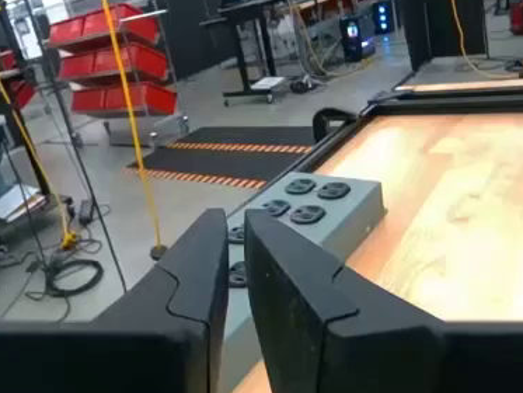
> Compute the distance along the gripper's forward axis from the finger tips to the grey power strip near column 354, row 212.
27.8 cm.
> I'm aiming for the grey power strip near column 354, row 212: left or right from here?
Right.
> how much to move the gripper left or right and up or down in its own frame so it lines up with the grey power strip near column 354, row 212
Right 12.9 cm, down 14.4 cm.
